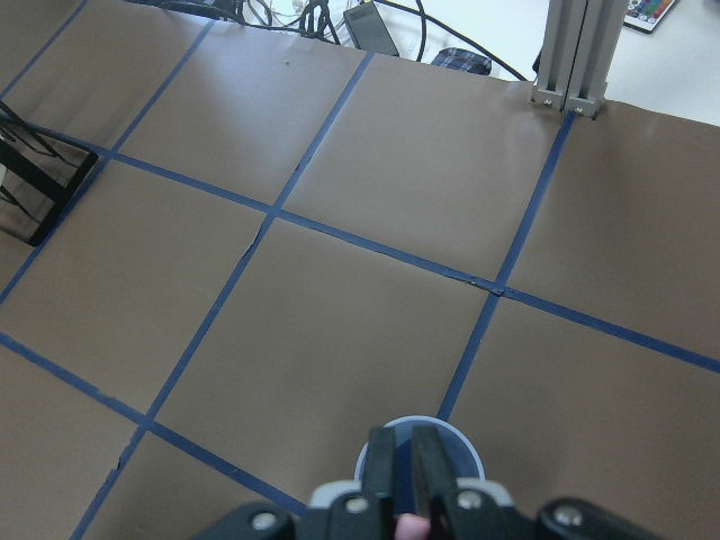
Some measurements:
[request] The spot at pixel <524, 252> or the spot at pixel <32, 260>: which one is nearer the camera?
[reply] spot at pixel <524, 252>
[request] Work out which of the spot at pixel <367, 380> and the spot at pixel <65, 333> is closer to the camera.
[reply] spot at pixel <367, 380>
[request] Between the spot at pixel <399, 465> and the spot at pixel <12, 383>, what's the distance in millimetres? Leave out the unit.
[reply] 413
